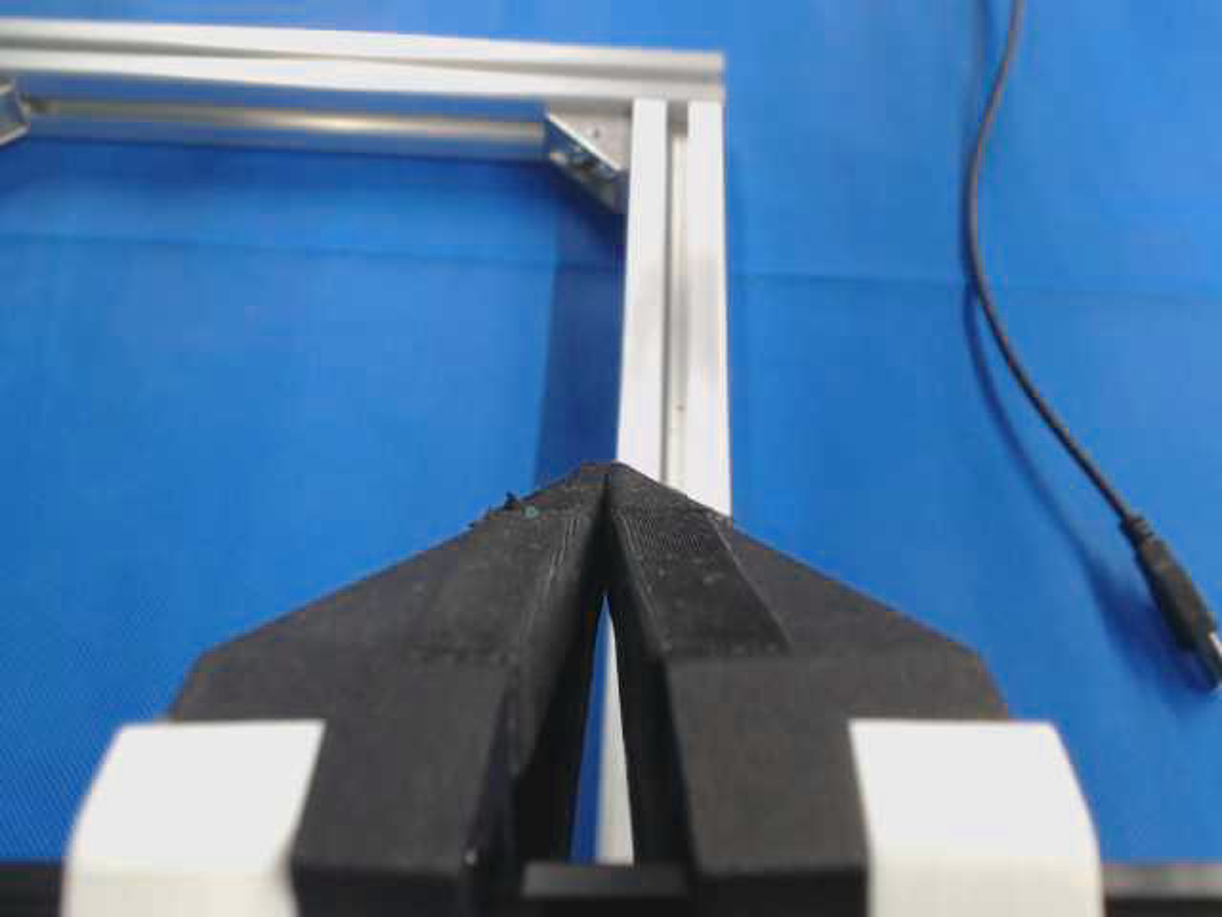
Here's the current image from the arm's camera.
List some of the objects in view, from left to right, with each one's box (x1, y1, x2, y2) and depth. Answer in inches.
1. silver aluminum frame: [0, 17, 731, 862], 16.1 in
2. black USB cable: [964, 0, 1222, 688], 12.5 in

